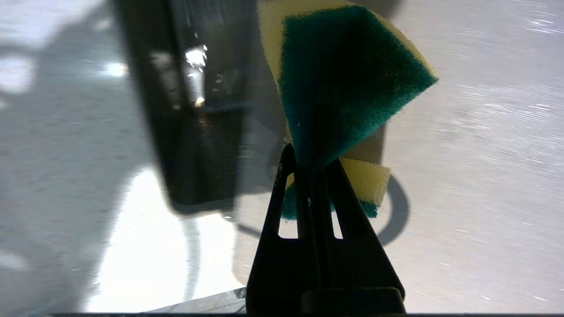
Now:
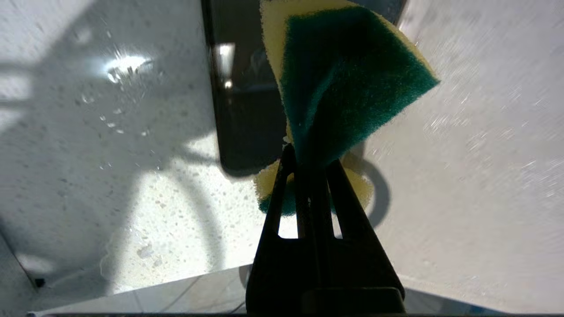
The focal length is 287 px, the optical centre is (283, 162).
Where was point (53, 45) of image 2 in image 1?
out of view
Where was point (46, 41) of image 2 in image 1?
out of view
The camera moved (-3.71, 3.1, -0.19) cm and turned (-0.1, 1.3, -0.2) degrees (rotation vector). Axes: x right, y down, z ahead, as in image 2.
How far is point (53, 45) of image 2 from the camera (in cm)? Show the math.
In image 1: out of view, so can't triangulate
Depth ≈ 16.4 cm
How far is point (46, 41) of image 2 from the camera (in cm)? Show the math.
In image 1: out of view, so can't triangulate
Depth ≈ 16.2 cm
